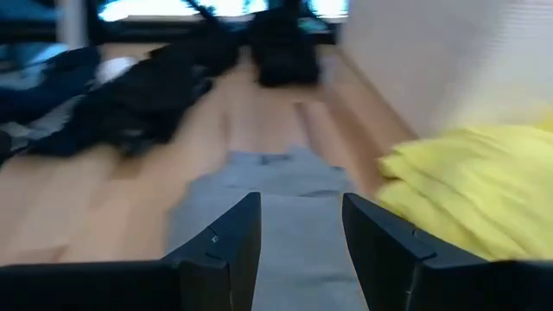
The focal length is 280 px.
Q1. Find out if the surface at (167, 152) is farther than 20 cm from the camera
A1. Yes.

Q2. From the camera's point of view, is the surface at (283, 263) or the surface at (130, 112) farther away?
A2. surface at (130, 112)

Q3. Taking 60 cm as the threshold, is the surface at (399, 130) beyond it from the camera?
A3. No.

